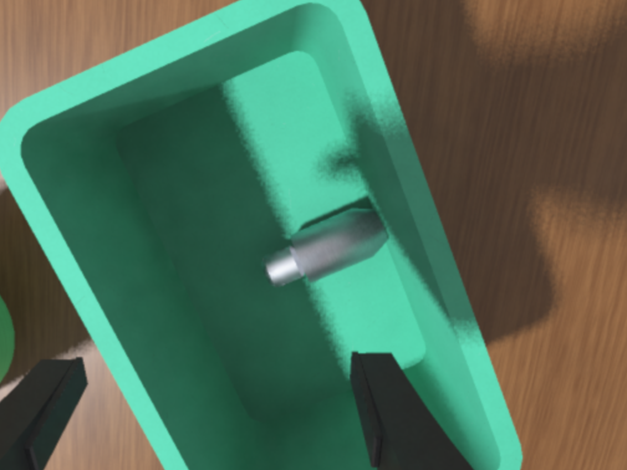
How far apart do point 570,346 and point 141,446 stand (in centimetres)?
18.8

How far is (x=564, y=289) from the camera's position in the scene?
0.196m

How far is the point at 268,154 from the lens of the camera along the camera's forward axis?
0.561 feet

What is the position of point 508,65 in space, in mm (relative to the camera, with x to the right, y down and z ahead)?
(71, -62, 174)

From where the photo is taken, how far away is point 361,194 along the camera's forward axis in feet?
0.581

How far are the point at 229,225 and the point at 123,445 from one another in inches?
4.31

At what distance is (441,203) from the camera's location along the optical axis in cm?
18.4

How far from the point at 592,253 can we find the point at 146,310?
0.565 ft

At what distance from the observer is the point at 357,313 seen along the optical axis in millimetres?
188

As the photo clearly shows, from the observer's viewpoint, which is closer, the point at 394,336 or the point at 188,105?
the point at 188,105

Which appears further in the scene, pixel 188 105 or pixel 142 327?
pixel 188 105

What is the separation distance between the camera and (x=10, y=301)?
0.587 ft

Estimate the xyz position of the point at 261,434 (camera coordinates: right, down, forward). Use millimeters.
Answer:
(-21, 81, 188)

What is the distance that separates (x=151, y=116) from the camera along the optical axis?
0.164 meters

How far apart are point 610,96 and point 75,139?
188mm

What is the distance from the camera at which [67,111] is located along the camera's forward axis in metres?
0.103
